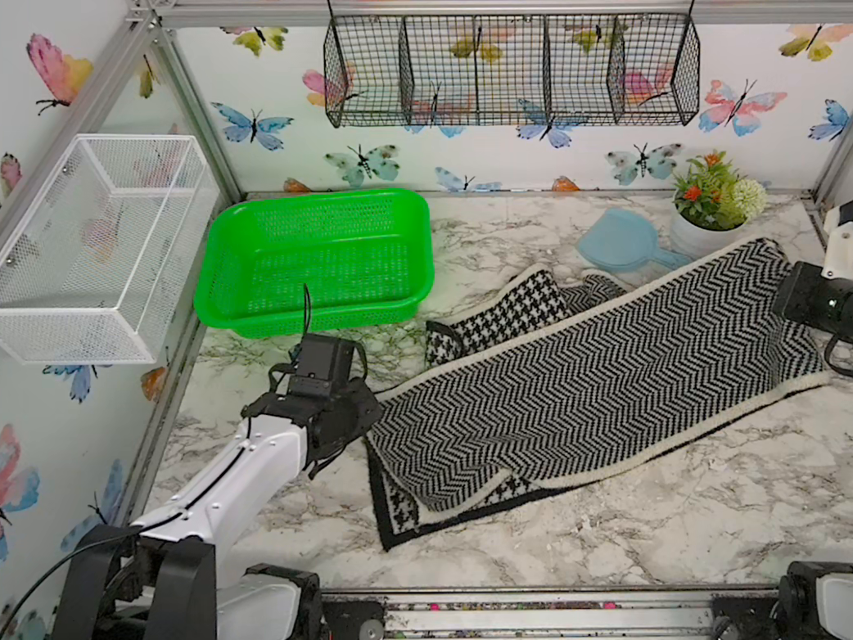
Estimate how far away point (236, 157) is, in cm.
119.3
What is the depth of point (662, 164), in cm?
122.8
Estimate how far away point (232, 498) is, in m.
0.497
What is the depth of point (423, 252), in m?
1.030
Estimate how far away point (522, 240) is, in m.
1.165
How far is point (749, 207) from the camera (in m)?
1.006
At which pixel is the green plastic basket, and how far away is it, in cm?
(278, 264), 112.3 cm
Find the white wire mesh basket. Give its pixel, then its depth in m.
(108, 236), 0.779 m
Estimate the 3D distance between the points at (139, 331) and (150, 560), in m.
0.255
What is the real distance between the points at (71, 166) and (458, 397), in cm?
57.7
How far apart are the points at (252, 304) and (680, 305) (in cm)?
71.0
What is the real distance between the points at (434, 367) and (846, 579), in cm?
57.2
